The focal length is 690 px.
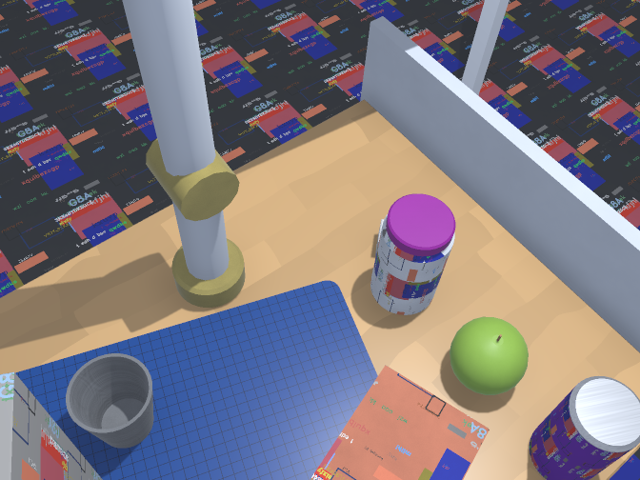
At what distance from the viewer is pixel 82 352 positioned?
70.5 centimetres

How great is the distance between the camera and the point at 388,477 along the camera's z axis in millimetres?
638

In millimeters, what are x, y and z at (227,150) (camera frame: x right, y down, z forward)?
(-248, -241, 1870)

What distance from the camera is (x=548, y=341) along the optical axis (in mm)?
734

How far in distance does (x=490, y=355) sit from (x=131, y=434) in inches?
13.12

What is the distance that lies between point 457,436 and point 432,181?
32.3 centimetres

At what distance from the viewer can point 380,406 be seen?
2.216 ft

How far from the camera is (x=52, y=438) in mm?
437

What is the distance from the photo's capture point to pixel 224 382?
0.69 meters

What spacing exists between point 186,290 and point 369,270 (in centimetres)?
20.1

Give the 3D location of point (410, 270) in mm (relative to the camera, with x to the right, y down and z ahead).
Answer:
(88, 30, 662)

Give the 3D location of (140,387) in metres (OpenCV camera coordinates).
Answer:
(-0.166, 0.137, 0.652)

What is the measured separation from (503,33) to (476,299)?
1.66m

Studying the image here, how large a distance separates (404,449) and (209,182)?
12.18 inches

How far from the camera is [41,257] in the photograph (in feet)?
5.45

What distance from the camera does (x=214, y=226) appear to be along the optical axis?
2.125 feet

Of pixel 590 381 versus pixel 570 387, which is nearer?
pixel 590 381

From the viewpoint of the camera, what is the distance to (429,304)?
0.74 metres

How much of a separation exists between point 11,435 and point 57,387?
1.113ft
